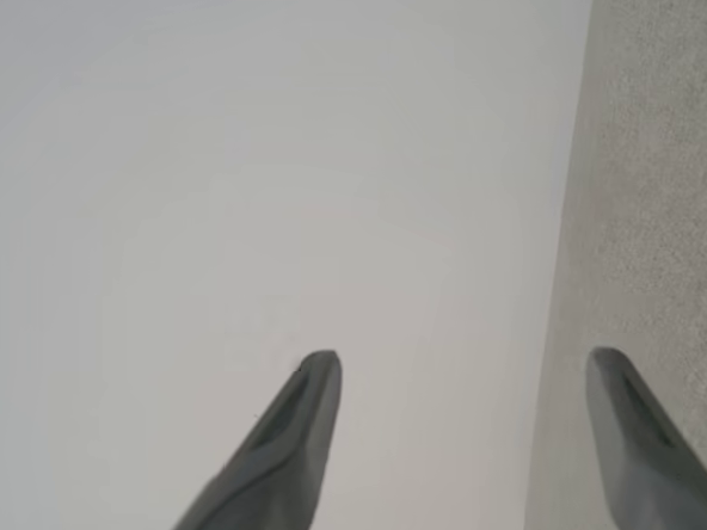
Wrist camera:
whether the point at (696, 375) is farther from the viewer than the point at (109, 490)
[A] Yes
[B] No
B

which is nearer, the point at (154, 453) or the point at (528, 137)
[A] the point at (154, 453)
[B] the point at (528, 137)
B

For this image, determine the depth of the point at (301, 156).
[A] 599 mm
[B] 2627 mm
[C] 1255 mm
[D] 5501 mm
A

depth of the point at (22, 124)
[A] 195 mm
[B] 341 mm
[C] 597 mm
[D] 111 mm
C

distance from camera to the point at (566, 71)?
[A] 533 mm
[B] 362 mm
A

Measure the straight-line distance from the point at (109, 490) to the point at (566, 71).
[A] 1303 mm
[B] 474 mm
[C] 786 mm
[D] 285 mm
C

